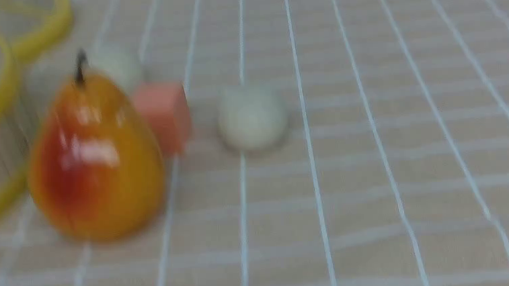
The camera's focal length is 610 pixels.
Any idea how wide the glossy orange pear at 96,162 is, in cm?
roughly 8.4 centimetres
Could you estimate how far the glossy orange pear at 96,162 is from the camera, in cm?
roughly 34.2 centimetres
